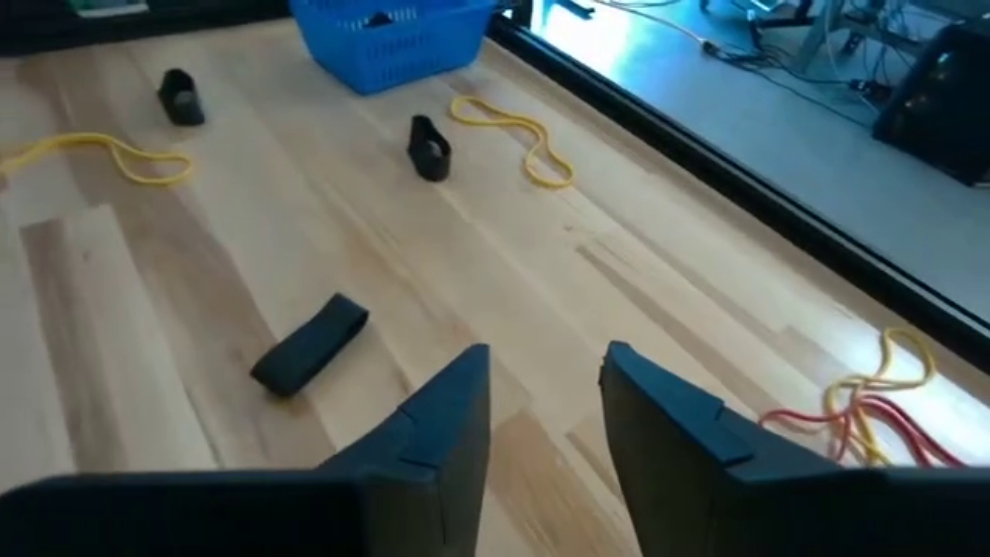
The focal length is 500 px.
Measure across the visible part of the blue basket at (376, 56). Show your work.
True size ≈ 14.8 cm
Edge pixels: (308, 47), (478, 47)
Size in pixels = 478 − 308 = 170 px
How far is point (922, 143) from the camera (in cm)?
213.0
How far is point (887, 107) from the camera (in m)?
2.201
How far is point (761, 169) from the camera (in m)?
1.957
